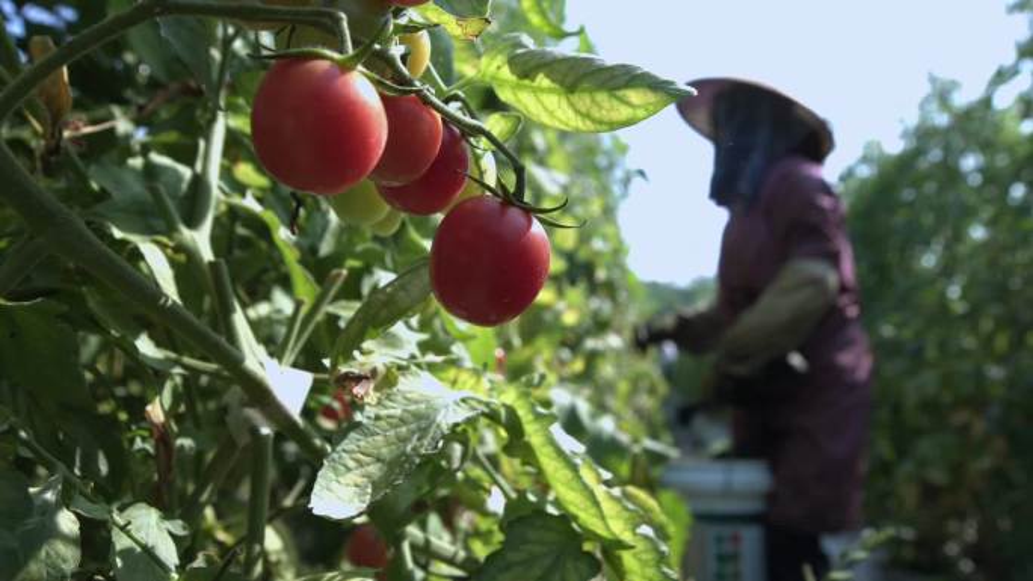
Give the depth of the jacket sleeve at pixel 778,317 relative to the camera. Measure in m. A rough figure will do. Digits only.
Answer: 3.66
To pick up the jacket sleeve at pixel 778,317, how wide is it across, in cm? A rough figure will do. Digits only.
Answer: 14
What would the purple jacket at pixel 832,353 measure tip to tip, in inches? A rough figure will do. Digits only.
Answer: 34
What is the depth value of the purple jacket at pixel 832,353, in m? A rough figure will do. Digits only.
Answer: 3.86
